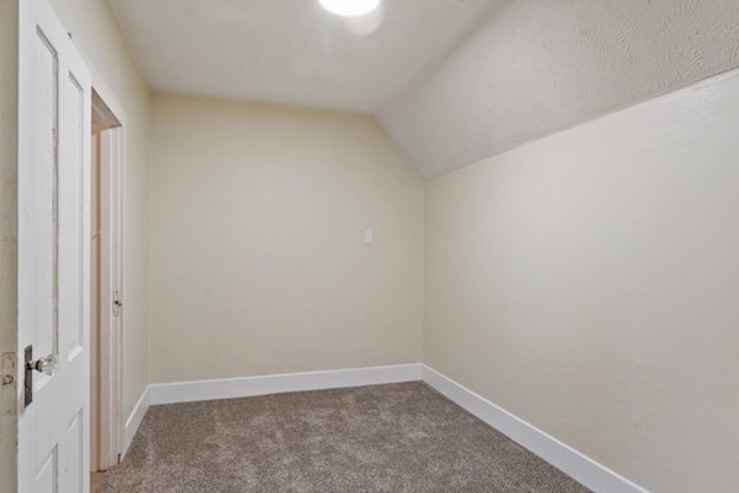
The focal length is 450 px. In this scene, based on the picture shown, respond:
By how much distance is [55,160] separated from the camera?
1272 millimetres

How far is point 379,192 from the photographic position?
406 cm

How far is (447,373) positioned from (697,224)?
2.31 meters

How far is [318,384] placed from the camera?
385cm

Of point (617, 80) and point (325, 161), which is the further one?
point (325, 161)

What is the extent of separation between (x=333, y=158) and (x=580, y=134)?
2.07m

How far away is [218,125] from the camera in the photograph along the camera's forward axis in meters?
3.58

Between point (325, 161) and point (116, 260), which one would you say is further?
point (325, 161)

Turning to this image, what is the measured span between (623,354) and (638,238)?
21.9 inches

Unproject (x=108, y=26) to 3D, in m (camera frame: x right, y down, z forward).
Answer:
(-1.28, -1.08, 2.17)

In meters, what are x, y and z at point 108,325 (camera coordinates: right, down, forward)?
(-1.45, 0.44, 2.44)

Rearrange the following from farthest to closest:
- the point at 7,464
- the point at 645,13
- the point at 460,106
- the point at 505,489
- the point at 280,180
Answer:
the point at 280,180 → the point at 460,106 → the point at 505,489 → the point at 645,13 → the point at 7,464

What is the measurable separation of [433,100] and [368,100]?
0.63m

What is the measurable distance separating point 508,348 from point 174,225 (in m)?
2.64

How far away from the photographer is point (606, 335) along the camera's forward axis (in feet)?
7.37

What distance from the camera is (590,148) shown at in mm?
2362

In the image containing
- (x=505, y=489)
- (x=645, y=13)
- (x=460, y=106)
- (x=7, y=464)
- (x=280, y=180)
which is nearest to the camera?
(x=7, y=464)

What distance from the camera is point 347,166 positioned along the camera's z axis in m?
3.95

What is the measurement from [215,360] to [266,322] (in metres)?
0.50

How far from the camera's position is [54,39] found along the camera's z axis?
1248 mm

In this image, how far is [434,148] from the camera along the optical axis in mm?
3645

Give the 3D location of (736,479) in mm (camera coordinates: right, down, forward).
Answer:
(1360, 865, 1681)
